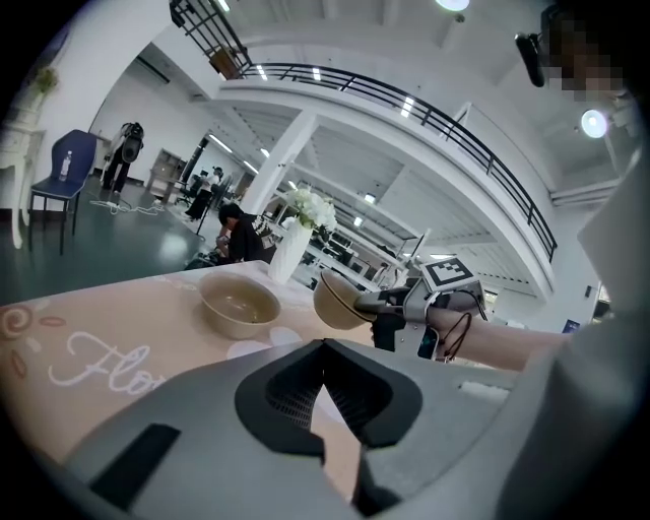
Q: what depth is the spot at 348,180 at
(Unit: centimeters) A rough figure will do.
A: 364 centimeters
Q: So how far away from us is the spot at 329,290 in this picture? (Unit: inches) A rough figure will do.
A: 8 inches
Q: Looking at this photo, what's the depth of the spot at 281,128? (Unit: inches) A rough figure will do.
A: 105 inches
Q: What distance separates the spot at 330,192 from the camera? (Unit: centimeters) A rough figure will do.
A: 222 centimeters
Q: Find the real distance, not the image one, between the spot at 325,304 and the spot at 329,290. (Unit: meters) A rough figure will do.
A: 0.02 meters
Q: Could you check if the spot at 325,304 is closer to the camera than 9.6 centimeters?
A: No
